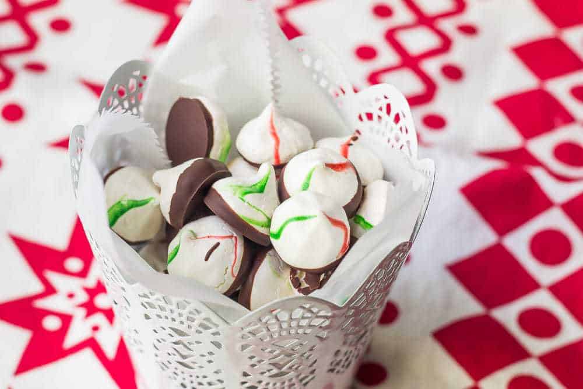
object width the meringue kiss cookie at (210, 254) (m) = 0.037
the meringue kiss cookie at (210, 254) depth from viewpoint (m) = 0.505
